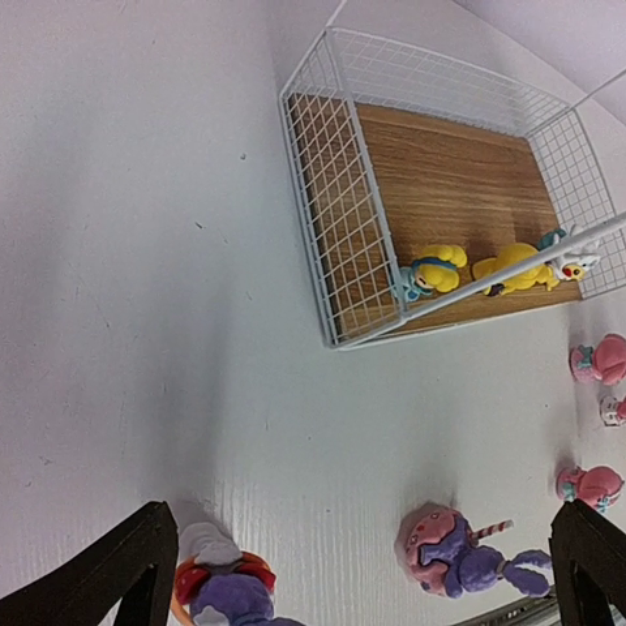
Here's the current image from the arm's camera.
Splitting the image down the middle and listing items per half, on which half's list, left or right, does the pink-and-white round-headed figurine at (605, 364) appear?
Right
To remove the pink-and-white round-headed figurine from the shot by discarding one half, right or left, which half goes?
Right
